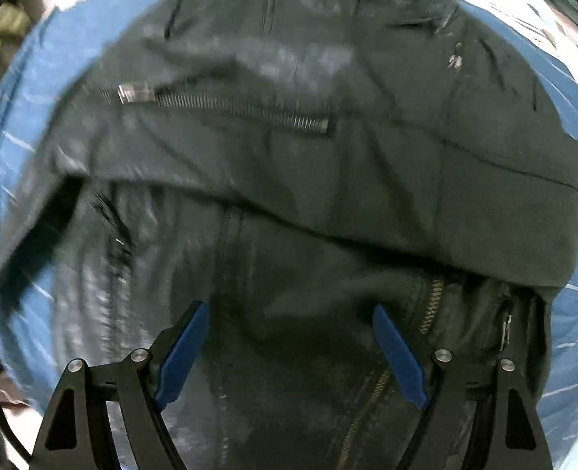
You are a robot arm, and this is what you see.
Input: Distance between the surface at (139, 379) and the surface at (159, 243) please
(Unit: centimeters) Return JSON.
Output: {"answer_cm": 8.0}
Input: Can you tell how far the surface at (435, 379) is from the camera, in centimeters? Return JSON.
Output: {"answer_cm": 5.8}
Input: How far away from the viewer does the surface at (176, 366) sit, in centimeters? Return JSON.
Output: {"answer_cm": 7.1}
